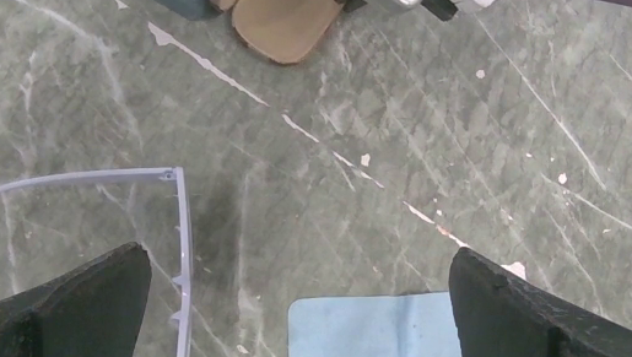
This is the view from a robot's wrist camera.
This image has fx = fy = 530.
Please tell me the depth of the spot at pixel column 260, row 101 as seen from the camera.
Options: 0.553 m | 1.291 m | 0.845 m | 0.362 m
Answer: 0.362 m
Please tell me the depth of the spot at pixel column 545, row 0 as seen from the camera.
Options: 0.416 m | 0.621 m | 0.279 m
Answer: 0.416 m
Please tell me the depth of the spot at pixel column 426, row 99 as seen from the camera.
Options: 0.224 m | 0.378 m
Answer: 0.378 m
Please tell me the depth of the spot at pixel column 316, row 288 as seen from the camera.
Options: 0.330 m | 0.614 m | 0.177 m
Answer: 0.330 m
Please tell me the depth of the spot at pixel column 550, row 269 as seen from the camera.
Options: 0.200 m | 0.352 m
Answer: 0.352 m
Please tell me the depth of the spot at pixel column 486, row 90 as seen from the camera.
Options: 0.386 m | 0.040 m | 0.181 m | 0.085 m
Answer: 0.386 m
